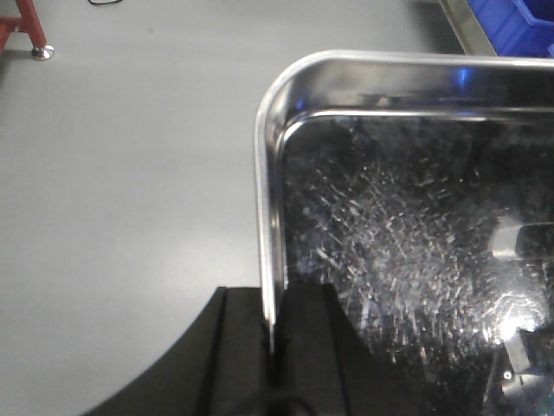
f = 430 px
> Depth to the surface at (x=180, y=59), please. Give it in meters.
1.67 meters, roughly.
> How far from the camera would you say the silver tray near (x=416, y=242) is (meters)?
Around 0.16 meters.
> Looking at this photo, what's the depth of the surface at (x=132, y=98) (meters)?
Roughly 1.50 meters from the viewpoint.
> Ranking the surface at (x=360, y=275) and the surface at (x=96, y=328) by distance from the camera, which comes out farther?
The surface at (x=96, y=328), I'd say.
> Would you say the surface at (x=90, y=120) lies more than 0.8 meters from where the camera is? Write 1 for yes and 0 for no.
1
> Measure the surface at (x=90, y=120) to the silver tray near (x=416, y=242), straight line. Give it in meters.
The distance is about 1.46 meters.
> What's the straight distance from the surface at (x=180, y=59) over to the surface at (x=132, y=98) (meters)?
That's roughly 0.29 meters.
